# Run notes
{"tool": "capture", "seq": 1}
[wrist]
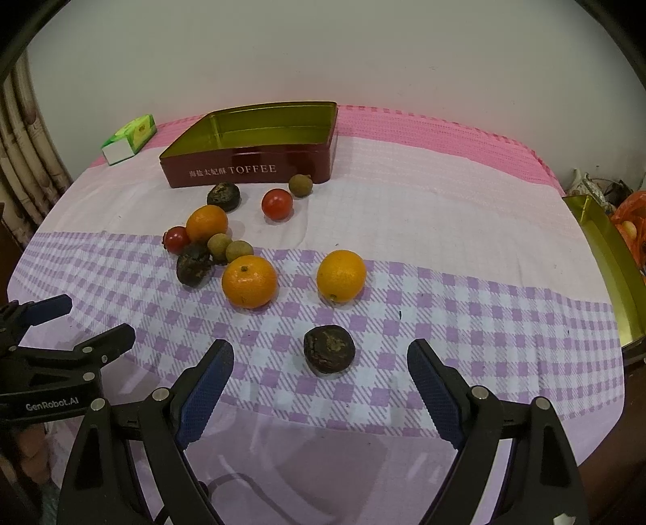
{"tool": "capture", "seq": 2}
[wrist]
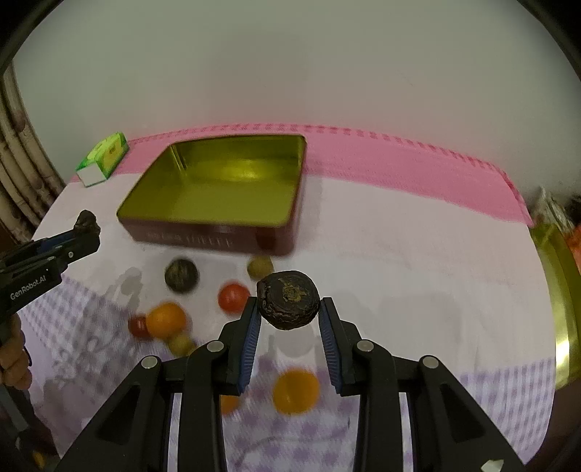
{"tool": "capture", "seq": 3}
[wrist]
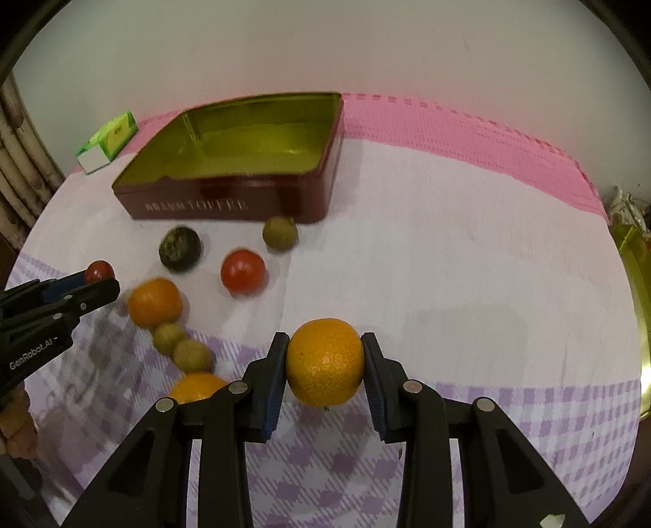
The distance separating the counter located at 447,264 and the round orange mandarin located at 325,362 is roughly 130 mm.
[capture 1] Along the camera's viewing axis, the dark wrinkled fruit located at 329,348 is 151 mm out.
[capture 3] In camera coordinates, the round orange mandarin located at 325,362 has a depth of 96 mm.
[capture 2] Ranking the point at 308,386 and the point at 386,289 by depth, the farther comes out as the point at 386,289.
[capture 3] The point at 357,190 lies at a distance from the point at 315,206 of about 55 mm.
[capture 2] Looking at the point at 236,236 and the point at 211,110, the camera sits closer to the point at 236,236.
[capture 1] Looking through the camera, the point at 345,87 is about 408 mm away.
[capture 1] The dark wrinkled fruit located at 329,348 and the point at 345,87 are 504 mm apart.
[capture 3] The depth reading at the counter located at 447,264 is 176 mm.
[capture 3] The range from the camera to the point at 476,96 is 274 mm.
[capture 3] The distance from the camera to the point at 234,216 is 202 mm.
